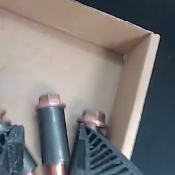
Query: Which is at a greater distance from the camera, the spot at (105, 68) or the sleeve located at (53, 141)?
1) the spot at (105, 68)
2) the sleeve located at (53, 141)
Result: 1
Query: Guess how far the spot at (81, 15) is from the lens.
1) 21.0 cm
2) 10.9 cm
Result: 1
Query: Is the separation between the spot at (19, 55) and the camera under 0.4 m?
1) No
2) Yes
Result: 2
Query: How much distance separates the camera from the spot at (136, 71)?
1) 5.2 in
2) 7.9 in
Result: 2
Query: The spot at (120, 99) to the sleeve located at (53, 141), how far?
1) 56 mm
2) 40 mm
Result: 1
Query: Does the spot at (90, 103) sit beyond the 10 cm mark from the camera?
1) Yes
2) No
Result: 1
